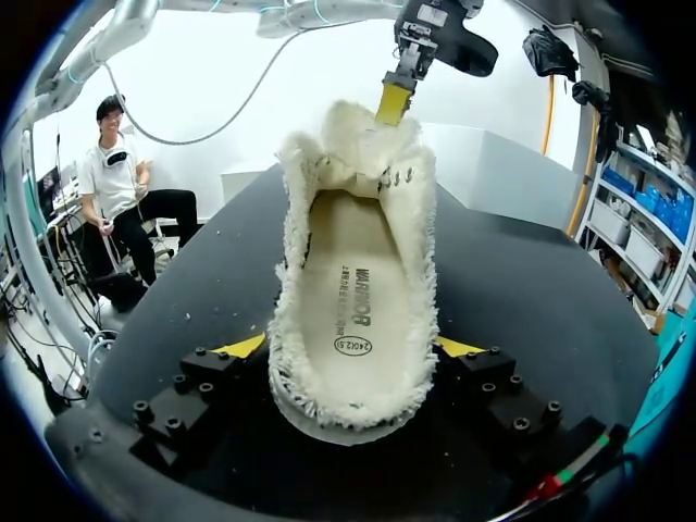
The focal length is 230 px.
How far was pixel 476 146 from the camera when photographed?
305mm

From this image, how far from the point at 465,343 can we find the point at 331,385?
98mm

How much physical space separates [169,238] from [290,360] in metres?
2.258

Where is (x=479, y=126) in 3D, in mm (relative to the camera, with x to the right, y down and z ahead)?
(944, -978, 1278)

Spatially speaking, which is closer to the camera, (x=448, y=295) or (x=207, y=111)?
(x=448, y=295)

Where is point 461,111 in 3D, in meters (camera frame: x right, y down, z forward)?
(0.786, -1.050, 1.230)

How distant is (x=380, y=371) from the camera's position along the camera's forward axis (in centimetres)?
8.8

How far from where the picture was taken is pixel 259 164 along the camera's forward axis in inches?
48.84

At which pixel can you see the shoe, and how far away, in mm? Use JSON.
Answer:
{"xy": [353, 273], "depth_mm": 145}

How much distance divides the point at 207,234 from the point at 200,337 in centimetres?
15.0

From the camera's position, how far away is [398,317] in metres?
0.118

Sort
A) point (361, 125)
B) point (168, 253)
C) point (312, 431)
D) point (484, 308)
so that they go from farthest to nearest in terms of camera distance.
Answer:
point (168, 253)
point (361, 125)
point (484, 308)
point (312, 431)

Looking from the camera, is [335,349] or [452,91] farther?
[452,91]

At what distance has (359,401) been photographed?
2.77 inches

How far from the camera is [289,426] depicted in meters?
0.083

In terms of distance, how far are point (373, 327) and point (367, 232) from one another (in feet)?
0.278

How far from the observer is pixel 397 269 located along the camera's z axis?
150mm

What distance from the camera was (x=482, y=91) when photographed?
1118 mm
